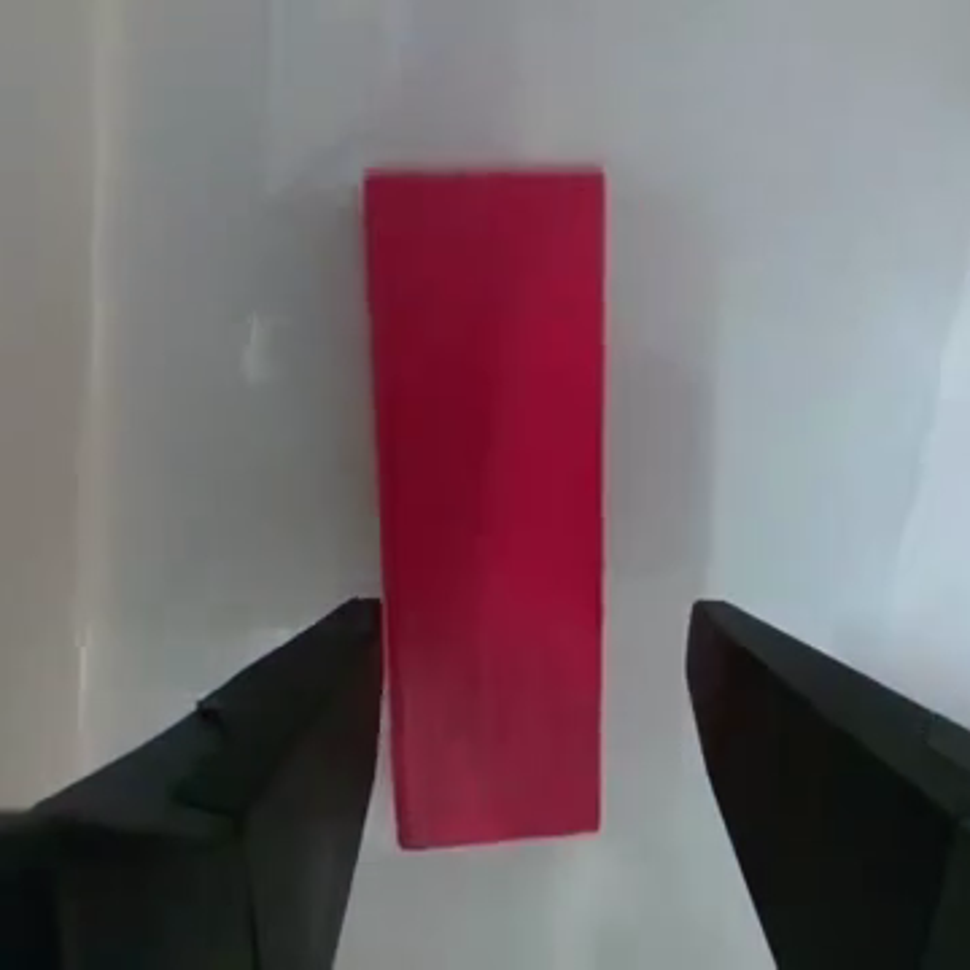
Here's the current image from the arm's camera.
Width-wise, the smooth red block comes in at 0.028m.
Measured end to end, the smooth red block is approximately 0.084m.
